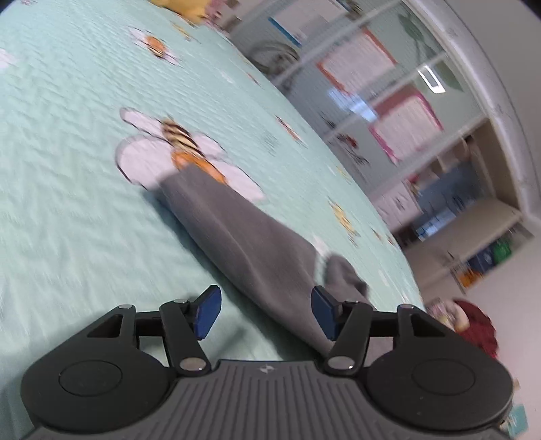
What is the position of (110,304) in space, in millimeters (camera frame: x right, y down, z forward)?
(-81, 38, 108)

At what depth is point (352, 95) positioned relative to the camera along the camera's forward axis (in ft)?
6.05

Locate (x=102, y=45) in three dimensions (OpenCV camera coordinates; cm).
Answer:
(-21.7, -24.1, 20.9)

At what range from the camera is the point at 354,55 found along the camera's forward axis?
5.499 feet

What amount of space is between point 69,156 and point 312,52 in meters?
2.24

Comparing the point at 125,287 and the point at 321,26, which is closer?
the point at 125,287

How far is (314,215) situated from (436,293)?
2.51m

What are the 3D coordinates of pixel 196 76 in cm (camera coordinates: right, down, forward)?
(-13.3, -28.6, 39.7)

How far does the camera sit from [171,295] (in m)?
0.14

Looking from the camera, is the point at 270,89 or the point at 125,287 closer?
the point at 125,287

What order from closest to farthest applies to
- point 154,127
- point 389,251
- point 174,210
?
point 174,210
point 154,127
point 389,251

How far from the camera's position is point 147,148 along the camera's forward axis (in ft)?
0.64

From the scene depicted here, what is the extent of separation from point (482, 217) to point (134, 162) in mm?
3247

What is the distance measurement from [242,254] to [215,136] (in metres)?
0.20

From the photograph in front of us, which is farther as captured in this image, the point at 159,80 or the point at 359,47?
the point at 359,47

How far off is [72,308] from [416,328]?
0.15m

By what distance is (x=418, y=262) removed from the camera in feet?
8.36

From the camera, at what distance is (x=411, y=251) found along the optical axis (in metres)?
2.85

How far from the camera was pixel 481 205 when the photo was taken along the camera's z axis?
229.9 centimetres

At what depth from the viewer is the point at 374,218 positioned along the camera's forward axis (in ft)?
3.68

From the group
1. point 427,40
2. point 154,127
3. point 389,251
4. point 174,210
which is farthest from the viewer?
point 427,40

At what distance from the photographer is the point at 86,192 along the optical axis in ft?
0.42

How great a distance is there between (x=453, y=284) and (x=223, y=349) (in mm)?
2831
